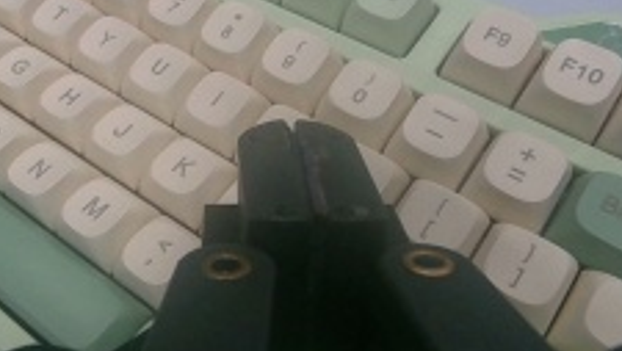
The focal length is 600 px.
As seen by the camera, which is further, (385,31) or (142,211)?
(385,31)

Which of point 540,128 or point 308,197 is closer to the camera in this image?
point 308,197

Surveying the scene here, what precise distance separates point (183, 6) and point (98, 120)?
0.038 meters

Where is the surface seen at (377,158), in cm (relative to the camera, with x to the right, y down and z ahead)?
(1.4, -0.4, 13.2)

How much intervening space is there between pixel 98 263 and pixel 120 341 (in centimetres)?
2.0

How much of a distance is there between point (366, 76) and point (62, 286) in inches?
3.21

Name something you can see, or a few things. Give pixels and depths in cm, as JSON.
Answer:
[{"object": "keyboard", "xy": [78, 23], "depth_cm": 15.7}]

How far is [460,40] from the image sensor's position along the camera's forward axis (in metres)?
0.144

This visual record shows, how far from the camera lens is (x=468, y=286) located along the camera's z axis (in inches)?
2.54

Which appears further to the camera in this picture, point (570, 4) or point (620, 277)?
point (570, 4)

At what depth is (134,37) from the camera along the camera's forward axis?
0.153 metres

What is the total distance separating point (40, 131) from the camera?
0.488ft

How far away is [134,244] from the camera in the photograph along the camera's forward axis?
0.123m

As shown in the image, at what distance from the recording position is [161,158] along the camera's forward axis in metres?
0.135

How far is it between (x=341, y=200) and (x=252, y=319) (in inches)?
0.77

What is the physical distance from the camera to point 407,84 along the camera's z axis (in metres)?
0.140

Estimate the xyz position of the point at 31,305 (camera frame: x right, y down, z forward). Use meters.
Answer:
(-0.058, 0.027, 0.120)

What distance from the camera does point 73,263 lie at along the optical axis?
4.92 inches
